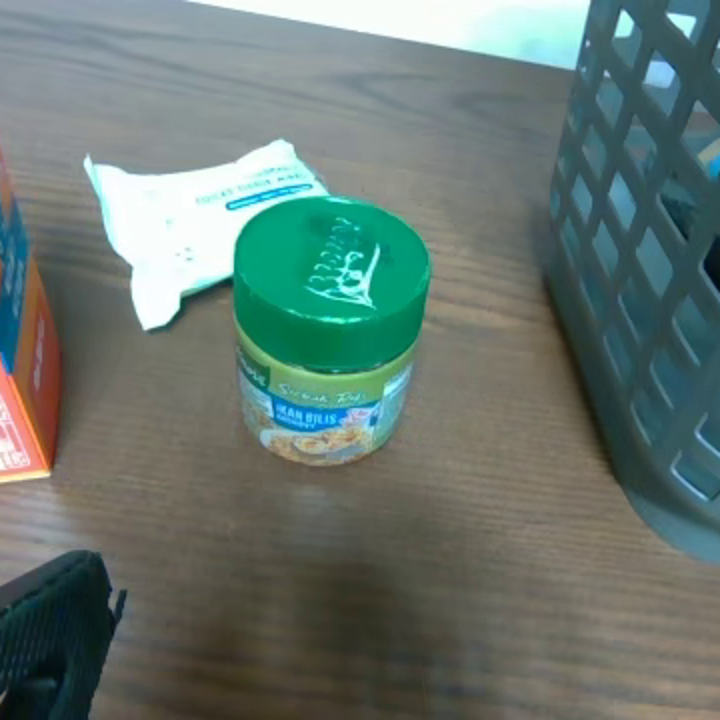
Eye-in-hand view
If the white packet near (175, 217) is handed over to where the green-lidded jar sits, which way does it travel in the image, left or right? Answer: Right.
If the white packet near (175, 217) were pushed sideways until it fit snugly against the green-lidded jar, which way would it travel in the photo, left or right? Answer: Right.
